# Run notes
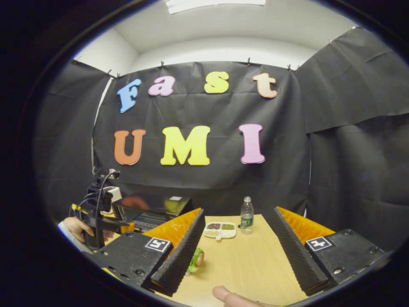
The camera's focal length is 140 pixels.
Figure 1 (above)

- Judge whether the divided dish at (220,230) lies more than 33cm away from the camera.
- yes
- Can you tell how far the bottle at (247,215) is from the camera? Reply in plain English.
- Roughly 54.3cm from the viewpoint.
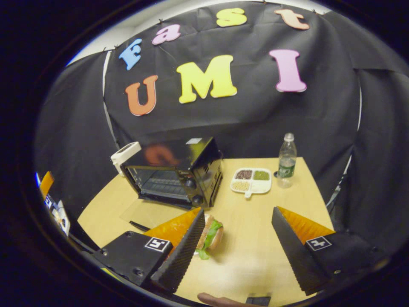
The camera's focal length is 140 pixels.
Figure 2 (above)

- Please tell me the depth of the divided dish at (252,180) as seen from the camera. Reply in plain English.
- Its depth is about 52.3cm.
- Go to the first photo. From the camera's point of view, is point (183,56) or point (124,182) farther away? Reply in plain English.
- Point (183,56), I'd say.
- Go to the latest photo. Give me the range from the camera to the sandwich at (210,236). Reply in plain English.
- Approximately 24.3cm.
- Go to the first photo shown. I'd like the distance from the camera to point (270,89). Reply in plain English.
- Maybe 95.2cm.
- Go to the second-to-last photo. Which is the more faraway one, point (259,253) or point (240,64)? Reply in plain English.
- Point (240,64), I'd say.
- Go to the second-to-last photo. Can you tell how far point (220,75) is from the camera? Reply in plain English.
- 101.4cm or so.
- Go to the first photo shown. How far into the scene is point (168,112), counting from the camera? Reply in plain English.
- Roughly 100.5cm from the viewpoint.
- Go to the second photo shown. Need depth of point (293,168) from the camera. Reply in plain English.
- It's 40.7cm away.
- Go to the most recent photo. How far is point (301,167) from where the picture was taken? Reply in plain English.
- Approximately 52.8cm.
